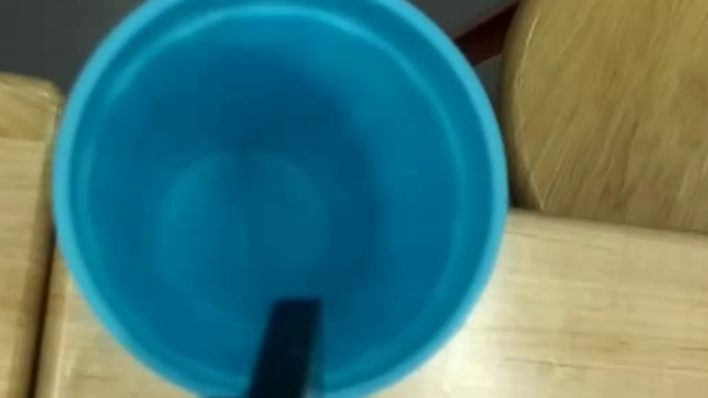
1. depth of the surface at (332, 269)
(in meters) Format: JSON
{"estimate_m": 0.275}
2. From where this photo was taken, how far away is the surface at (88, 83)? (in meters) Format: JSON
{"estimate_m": 0.165}
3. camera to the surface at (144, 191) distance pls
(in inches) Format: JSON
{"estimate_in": 9.8}
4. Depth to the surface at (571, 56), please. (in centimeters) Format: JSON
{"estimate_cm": 68.5}
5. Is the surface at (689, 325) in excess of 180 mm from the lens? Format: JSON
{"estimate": true}
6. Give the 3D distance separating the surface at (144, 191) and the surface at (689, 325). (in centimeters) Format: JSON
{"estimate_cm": 19.3}
